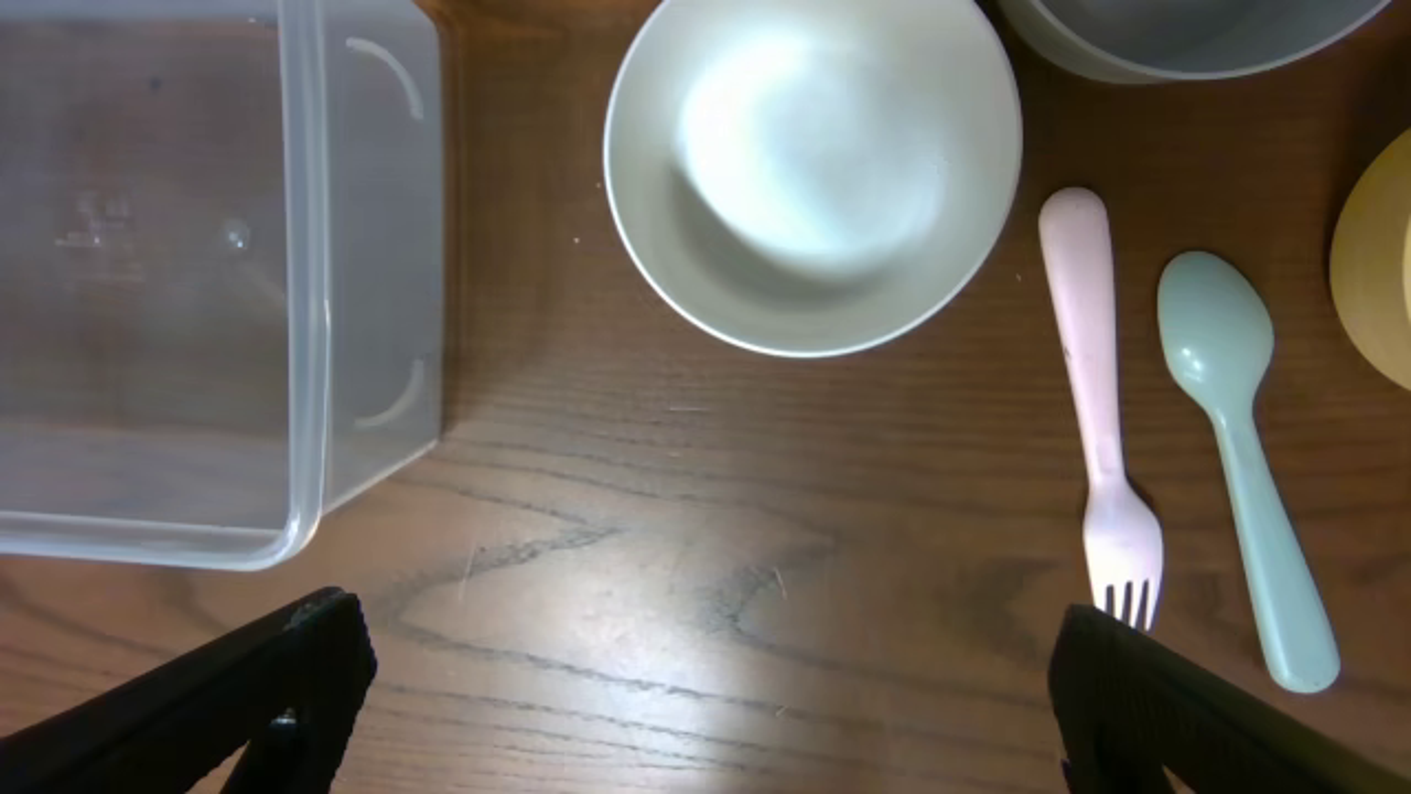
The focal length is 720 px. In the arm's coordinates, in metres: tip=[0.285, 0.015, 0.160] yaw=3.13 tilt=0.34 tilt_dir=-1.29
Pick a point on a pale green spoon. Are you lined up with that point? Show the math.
Pale green spoon: pixel (1218, 327)
Spot straight below the gripper: (747, 440)
Error right in the picture: about 0.156 m
Error up in the picture: about 0.044 m
Picture right, in the arm's axes = (cos(yaw), sin(yaw)) = (cos(3.13), sin(3.13)) = (-1.000, 0.012)
Picture up, in the arm's axes = (-sin(yaw), cos(yaw)) = (-0.012, -1.000)
Move = error right * picture right + error up * picture up = 0.156 * (-1.000, 0.012) + 0.044 * (-0.012, -1.000) = (-0.157, -0.042) m
New position = tip + move = (0.285, 0.015) + (-0.157, -0.042) = (0.128, -0.027) m
Distance to move = sqrt((-0.157)^2 + (-0.042)^2) = 0.163 m
Lined up (within 0.02 m)? 0.163 >= 0.02, so no
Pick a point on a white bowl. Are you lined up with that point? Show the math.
White bowl: pixel (810, 146)
Spot straight below the gripper: (747, 440)
Error right in the picture: about 0.021 m
Error up in the picture: about 0.104 m
Picture right, in the arm's axes = (cos(yaw), sin(yaw)) = (cos(3.13), sin(3.13)) = (-1.000, 0.012)
Picture up, in the arm's axes = (-sin(yaw), cos(yaw)) = (-0.012, -1.000)
Move = error right * picture right + error up * picture up = 0.021 * (-1.000, 0.012) + 0.104 * (-0.012, -1.000) = (-0.022, -0.104) m
New position = tip + move = (0.285, 0.015) + (-0.022, -0.104) = (0.263, -0.089) m
Distance to move = sqrt((-0.022)^2 + (-0.104)^2) = 0.106 m
Lined up (within 0.02 m)? 0.106 >= 0.02, so no
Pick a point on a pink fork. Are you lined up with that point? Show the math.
Pink fork: pixel (1118, 521)
Spot straight below the gripper: (747, 440)
Error right in the picture: about 0.130 m
Error up in the picture: about -0.024 m
Picture right, in the arm's axes = (cos(yaw), sin(yaw)) = (cos(3.13), sin(3.13)) = (-1.000, 0.012)
Picture up, in the arm's axes = (-sin(yaw), cos(yaw)) = (-0.012, -1.000)
Move = error right * picture right + error up * picture up = 0.130 * (-1.000, 0.012) + (-0.024) * (-0.012, -1.000) = (-0.130, 0.026) m
New position = tip + move = (0.285, 0.015) + (-0.130, 0.026) = (0.155, 0.041) m
Distance to move = sqrt((-0.130)^2 + 0.026^2) = 0.133 m
Lined up (within 0.02 m)? 0.133 >= 0.02, so no
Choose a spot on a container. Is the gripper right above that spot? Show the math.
Container: pixel (223, 122)
Spot straight below the gripper: (747, 440)
Error right in the picture: about -0.201 m
Error up in the picture: about 0.119 m
Picture right, in the arm's axes = (cos(yaw), sin(yaw)) = (cos(3.13), sin(3.13)) = (-1.000, 0.012)
Picture up, in the arm's axes = (-sin(yaw), cos(yaw)) = (-0.012, -1.000)
Move = error right * picture right + error up * picture up = -0.201 * (-1.000, 0.012) + 0.119 * (-0.012, -1.000) = (0.200, -0.121) m
New position = tip + move = (0.285, 0.015) + (0.200, -0.121) = (0.485, -0.106) m
Distance to move = sqrt(0.200^2 + (-0.121)^2) = 0.234 m
Lined up (within 0.02 m)? 0.234 >= 0.02, so no
